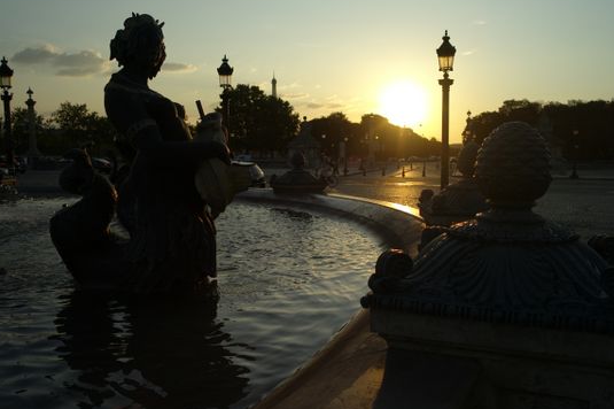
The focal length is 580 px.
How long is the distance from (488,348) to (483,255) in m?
0.38

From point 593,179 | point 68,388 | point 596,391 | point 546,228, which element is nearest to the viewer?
point 596,391

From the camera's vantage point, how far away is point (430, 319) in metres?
2.32

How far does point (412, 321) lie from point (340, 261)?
5199 mm

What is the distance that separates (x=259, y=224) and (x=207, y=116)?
20.6 feet

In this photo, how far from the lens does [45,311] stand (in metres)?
5.04

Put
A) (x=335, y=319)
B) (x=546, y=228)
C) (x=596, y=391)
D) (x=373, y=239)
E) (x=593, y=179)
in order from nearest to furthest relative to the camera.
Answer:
(x=596, y=391), (x=546, y=228), (x=335, y=319), (x=373, y=239), (x=593, y=179)

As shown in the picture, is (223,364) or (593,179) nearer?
(223,364)

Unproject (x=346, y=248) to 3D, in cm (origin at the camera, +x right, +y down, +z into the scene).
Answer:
(58, 65, 862)

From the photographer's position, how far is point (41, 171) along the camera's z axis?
47.2 metres

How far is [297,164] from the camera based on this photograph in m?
18.2

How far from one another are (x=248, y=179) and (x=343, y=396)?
310 cm

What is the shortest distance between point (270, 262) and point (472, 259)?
16.7ft

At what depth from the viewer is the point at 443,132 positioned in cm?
1523

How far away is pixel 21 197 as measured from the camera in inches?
740

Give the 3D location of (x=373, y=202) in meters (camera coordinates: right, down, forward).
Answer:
(1.45, -0.04, 12.66)

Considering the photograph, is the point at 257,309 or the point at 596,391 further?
the point at 257,309

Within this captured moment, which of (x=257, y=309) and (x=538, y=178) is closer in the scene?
(x=538, y=178)

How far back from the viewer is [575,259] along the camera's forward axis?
2.36 metres

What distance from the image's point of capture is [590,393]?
7.00 feet

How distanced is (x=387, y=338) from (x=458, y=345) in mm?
304

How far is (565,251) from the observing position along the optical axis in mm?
2377

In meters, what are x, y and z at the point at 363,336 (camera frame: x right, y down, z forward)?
(0.35, 0.82, 3.62)
